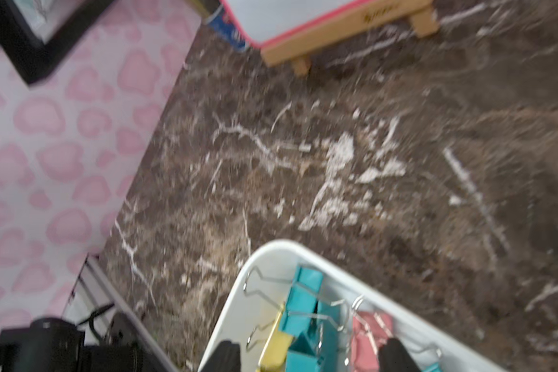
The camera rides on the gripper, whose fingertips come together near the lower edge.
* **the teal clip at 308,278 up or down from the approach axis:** down
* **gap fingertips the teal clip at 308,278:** 0.183 meters
